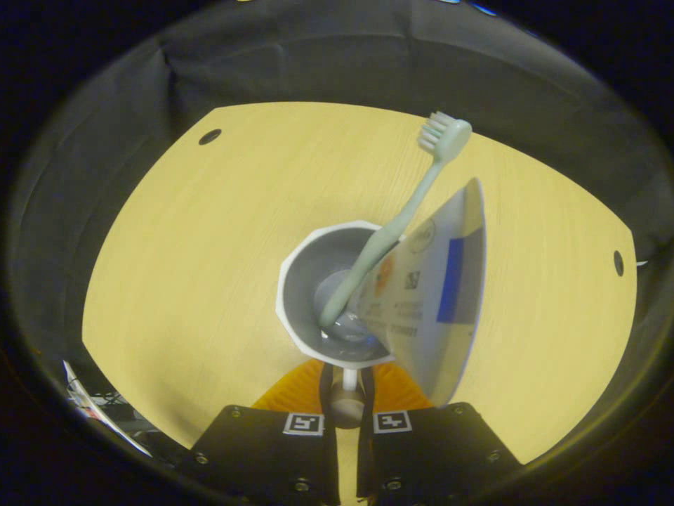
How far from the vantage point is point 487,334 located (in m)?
0.178

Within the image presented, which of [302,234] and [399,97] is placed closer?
[302,234]

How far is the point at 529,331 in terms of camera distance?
0.545 feet

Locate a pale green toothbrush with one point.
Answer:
(402, 215)

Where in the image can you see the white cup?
(297, 276)

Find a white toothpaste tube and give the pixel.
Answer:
(436, 294)

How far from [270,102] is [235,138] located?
0.152 m

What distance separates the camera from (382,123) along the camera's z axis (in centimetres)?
30.6

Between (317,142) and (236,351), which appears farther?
(317,142)

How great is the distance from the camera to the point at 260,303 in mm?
226

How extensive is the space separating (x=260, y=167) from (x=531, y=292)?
0.401m

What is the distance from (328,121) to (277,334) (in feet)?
1.201

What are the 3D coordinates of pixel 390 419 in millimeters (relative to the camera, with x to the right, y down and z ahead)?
(18, 66, 57)

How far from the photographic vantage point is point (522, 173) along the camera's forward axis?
0.239 meters

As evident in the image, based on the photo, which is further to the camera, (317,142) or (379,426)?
(317,142)

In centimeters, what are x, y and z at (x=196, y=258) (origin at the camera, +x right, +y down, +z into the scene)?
(-18.4, 0.7, 25.6)

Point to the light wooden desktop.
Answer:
[189, 246]

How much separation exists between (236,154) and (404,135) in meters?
0.270

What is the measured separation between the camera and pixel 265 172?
292 millimetres

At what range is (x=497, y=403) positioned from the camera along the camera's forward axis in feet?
0.466

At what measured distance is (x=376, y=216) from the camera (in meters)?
0.244
